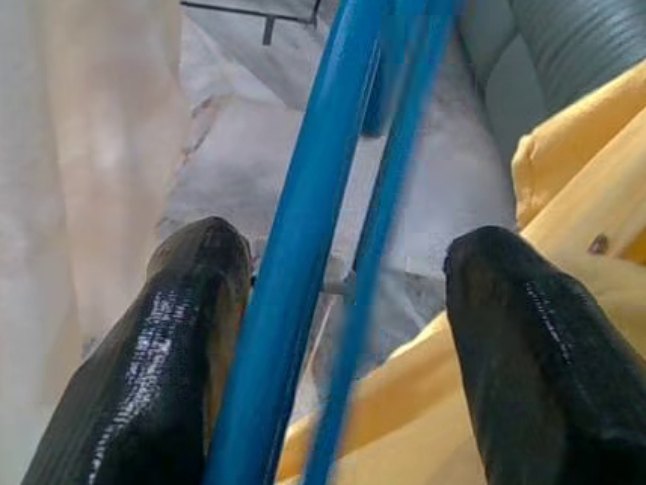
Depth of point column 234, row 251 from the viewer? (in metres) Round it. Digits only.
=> 0.09
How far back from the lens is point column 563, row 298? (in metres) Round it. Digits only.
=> 0.08
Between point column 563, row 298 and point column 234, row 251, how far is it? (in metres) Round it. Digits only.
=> 0.04
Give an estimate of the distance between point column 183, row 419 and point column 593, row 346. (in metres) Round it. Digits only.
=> 0.04
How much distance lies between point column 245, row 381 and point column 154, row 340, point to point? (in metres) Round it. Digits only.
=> 0.01
